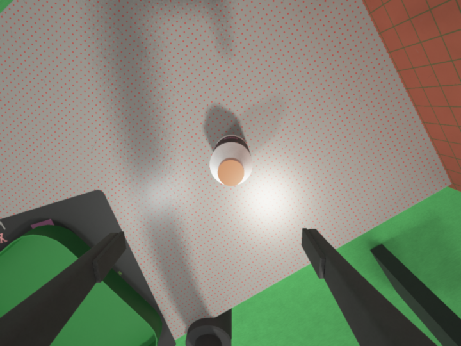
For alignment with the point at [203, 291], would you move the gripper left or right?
Left.
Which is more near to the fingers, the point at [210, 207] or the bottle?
The bottle — that one's closer.
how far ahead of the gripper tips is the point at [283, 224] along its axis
0.274 metres more.
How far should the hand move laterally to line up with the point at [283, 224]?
Close to 0.100 metres right.
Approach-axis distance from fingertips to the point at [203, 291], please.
The point at [203, 291] is 0.280 metres ahead.
